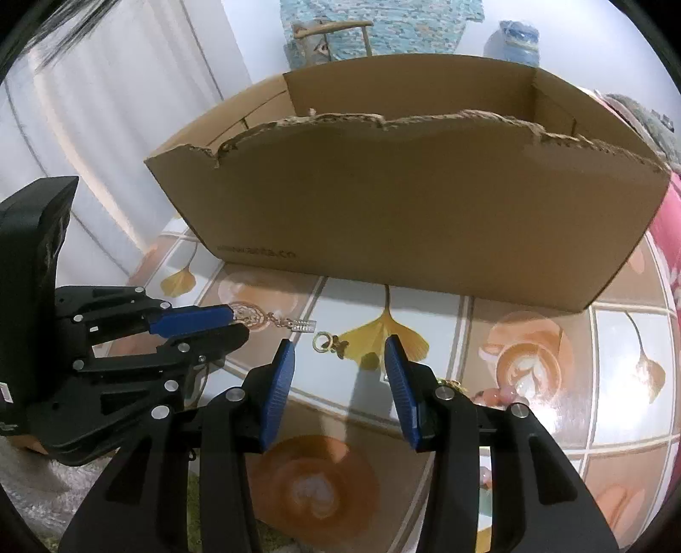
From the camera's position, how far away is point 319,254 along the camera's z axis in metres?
0.15

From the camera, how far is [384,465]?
10.2cm

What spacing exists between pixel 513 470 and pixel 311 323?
13.4 cm

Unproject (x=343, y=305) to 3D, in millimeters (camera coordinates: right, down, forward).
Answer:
(3, 15, 162)

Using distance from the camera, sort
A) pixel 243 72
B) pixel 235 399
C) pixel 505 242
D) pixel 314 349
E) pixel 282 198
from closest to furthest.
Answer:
pixel 235 399 → pixel 505 242 → pixel 282 198 → pixel 314 349 → pixel 243 72

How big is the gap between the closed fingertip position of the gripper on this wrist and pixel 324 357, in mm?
18

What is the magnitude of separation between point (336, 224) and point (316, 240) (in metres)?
0.02

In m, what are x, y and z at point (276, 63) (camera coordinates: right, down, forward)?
(-0.399, -1.424, 1.230)

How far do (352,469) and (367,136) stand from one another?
0.473ft

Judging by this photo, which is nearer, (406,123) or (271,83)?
(406,123)

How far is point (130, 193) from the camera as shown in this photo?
2.773ft

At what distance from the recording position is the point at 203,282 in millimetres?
206

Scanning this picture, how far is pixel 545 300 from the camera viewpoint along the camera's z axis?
117 mm

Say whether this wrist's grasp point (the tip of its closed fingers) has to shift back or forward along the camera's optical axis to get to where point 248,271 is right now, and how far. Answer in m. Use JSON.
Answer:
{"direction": "forward", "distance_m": 0.070}

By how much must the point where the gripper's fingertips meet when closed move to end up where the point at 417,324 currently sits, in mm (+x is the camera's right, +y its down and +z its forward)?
(44, -12, 14)

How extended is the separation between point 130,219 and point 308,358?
47.72 inches

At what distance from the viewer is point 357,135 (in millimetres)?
82

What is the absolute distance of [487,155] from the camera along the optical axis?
0.232 ft

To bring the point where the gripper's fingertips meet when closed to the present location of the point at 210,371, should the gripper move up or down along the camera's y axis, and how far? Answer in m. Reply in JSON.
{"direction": "down", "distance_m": 0.023}

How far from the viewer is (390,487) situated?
94 mm

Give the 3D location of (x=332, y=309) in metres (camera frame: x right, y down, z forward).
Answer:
(-0.004, 0.018, 0.162)

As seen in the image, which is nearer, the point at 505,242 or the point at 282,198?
the point at 505,242

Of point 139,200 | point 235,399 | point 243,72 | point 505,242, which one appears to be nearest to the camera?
point 235,399

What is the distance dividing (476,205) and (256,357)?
0.14 m

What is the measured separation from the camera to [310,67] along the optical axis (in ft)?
0.74

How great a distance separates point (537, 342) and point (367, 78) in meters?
0.29
